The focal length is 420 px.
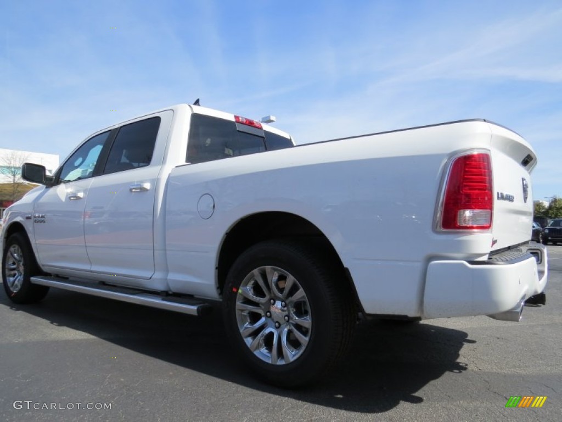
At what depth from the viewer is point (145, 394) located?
2.69m

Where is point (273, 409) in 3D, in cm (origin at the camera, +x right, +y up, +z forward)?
(-5, -116, 248)

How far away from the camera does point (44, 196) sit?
16.4ft

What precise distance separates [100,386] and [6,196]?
6785 cm

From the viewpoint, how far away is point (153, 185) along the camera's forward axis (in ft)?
11.7

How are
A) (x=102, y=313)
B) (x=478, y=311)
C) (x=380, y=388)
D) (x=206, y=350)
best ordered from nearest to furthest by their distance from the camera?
(x=478, y=311), (x=380, y=388), (x=206, y=350), (x=102, y=313)

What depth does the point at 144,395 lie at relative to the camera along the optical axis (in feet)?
8.76

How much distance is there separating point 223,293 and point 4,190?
2845 inches

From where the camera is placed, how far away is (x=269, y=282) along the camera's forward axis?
9.29 ft

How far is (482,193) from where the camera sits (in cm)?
221

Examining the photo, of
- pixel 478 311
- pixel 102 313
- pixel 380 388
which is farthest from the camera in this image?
pixel 102 313

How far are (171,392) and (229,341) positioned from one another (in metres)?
0.50

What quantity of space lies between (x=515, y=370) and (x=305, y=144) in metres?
2.29

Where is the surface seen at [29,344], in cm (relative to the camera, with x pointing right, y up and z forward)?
(-222, -118, 374)

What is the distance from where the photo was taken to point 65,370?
3.10 m

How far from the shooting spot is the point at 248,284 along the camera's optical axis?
292 centimetres

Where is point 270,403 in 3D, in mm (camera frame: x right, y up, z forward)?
(-65, -1164, 2555)

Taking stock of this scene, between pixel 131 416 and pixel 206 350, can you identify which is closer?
pixel 131 416

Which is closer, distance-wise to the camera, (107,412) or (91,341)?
(107,412)

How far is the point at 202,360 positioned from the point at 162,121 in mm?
2152

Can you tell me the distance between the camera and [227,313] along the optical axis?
2967 mm

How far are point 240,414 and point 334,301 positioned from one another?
0.84m

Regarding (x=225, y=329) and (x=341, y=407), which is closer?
(x=341, y=407)
